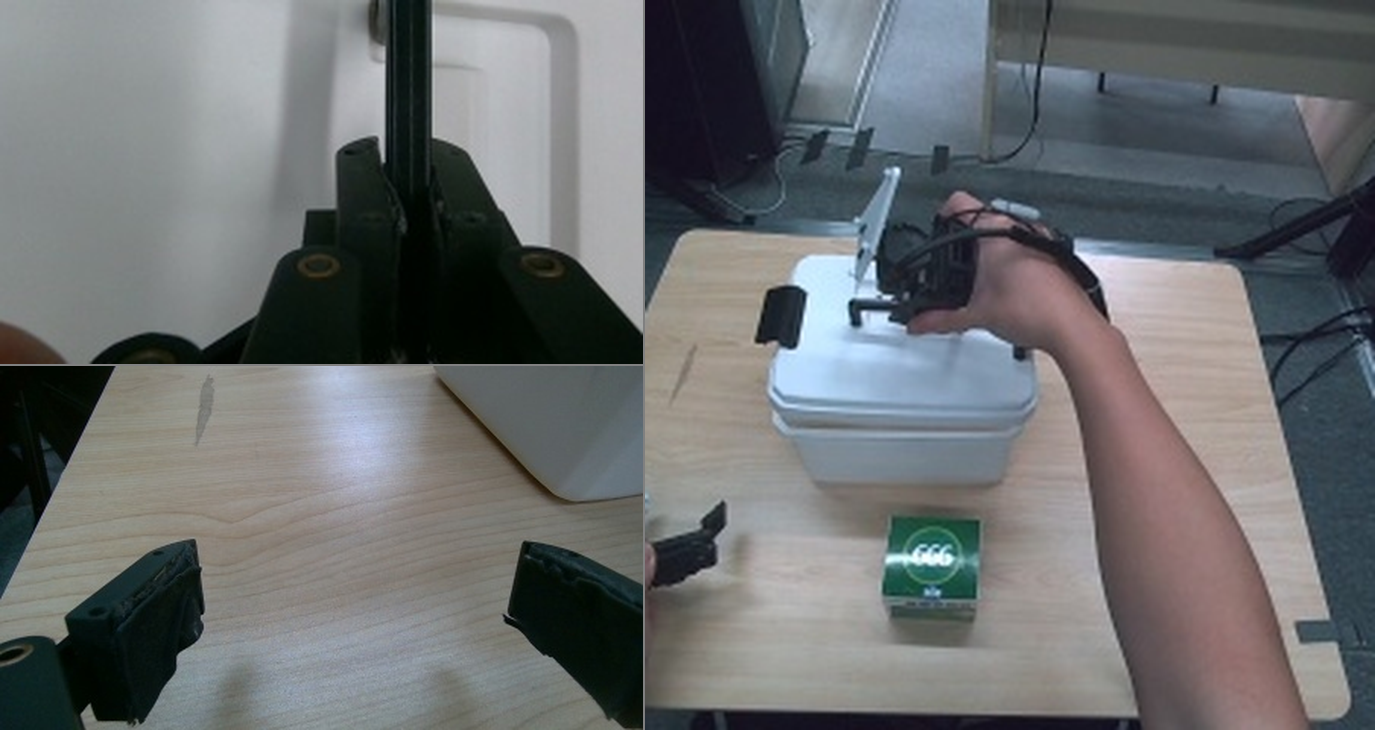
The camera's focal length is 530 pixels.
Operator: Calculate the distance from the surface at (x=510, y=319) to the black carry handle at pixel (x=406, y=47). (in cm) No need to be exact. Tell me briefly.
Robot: I'd say 5 centimeters.
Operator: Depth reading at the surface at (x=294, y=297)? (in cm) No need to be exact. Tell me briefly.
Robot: Somewhere near 7 centimeters.
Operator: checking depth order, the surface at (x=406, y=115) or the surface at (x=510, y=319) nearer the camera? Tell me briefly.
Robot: the surface at (x=510, y=319)
